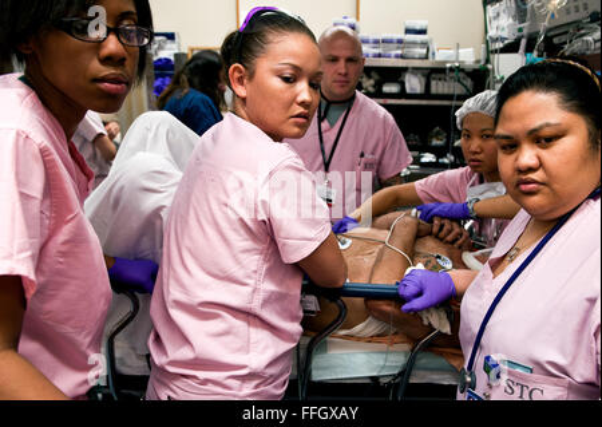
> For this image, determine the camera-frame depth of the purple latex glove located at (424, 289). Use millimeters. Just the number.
1395
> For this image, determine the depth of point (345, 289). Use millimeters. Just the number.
1408
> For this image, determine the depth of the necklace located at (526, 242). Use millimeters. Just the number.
1138
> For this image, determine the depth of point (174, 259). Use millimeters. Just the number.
1307
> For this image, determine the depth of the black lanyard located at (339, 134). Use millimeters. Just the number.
2153
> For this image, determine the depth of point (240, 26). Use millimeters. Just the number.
1302
